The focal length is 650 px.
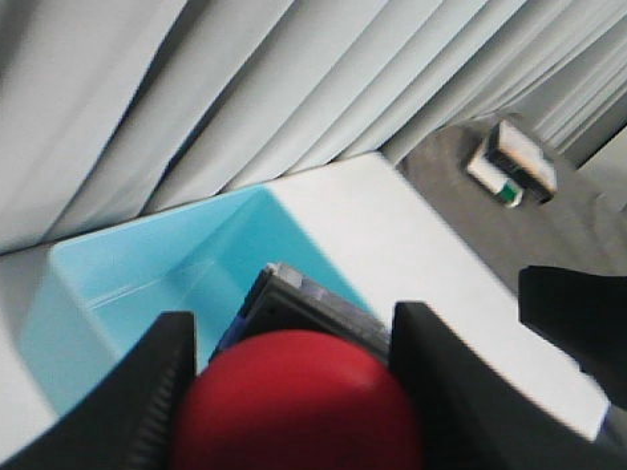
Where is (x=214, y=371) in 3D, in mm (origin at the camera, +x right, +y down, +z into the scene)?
(-15, 20, 99)

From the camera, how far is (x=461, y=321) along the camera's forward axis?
0.862 m

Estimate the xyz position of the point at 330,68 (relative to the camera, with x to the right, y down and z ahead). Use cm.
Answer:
(1.5, -15.4, 59.2)

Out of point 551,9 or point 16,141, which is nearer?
point 16,141

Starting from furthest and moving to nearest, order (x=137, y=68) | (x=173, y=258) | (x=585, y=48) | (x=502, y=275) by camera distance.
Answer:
(x=585, y=48) > (x=502, y=275) > (x=173, y=258) > (x=137, y=68)

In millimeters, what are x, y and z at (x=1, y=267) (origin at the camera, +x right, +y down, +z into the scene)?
(-246, 25, 520)

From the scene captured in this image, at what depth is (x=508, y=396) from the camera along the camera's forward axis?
8.6cm

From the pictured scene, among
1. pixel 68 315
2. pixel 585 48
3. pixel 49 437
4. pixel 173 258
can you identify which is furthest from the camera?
pixel 585 48

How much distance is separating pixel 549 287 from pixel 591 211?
4.514 ft

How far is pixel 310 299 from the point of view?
0.418ft

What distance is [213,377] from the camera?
9.7 cm

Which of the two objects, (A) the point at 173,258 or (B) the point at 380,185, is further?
(B) the point at 380,185

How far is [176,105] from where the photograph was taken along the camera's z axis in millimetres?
473

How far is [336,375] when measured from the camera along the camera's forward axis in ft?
0.313

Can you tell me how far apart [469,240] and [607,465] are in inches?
39.97

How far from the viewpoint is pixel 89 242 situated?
449mm

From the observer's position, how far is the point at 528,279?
0.763 feet

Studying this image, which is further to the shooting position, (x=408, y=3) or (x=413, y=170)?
(x=413, y=170)

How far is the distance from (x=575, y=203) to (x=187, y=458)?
1.502 m

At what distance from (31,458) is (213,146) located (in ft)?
1.811

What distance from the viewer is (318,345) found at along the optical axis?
101mm

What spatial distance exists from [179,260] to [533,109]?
1297mm

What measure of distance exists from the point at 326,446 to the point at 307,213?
0.716 m
